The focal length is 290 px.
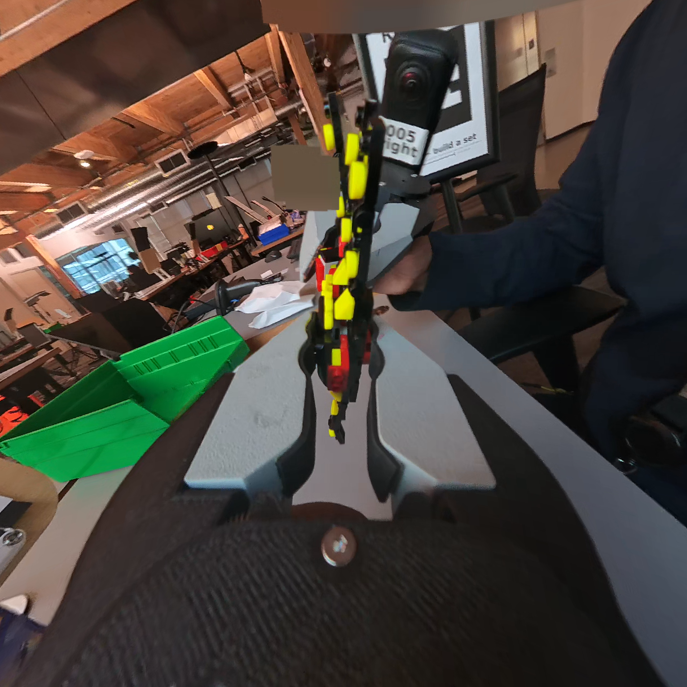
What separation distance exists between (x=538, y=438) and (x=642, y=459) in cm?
6.1

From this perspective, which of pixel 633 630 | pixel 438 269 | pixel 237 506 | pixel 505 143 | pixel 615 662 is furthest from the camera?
pixel 505 143

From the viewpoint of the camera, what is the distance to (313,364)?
0.109 m

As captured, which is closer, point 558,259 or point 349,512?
point 349,512

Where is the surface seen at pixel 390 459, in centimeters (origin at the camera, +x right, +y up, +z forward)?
(1.1, -2.8, 6.9)

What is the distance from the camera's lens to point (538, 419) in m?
0.220

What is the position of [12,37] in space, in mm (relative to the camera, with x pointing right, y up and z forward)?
(-2978, 2750, 2599)

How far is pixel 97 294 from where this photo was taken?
10.556 feet

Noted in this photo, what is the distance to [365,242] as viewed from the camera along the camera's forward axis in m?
0.097

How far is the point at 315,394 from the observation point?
0.366 metres

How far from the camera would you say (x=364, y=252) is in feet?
0.325

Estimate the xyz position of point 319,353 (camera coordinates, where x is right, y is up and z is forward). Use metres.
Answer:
(-0.010, -0.004, 0.126)

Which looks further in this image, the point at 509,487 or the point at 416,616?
the point at 509,487

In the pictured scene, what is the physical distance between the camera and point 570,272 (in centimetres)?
36.8

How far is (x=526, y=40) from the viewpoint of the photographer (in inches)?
163.34

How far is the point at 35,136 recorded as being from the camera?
9.814 ft

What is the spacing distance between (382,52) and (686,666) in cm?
81.7

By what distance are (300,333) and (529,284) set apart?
368mm

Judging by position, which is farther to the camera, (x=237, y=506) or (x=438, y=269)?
(x=438, y=269)

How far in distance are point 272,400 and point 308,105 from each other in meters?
4.018

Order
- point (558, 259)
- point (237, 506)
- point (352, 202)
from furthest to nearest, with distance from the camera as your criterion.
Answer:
point (558, 259) → point (352, 202) → point (237, 506)

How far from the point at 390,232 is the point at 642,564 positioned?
21.4 cm

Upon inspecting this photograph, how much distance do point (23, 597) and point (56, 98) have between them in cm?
453.1
